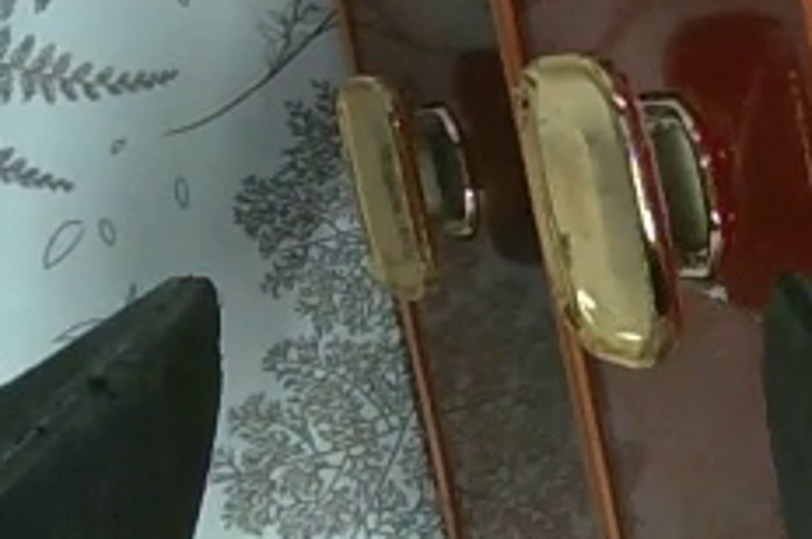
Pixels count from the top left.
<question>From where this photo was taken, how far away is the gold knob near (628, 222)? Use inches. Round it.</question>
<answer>The gold knob near (628, 222) sits about 6 in away.</answer>
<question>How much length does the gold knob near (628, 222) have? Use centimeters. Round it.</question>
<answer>Somewhere around 4 cm.</answer>
